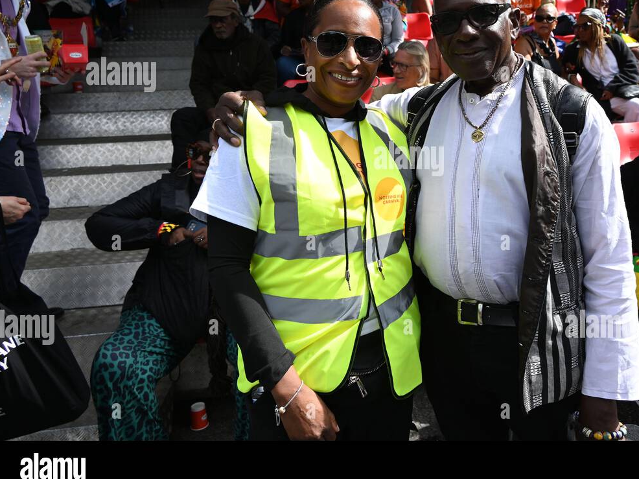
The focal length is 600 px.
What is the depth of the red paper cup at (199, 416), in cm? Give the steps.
Edge pixels: (199, 401), (199, 430)
Physical size ~ 15.8 cm
Apparent size = 430 - 401 = 29 px
Depth = focal length * physical size / apparent size = 600 * 15.8 / 29 = 326.9 cm
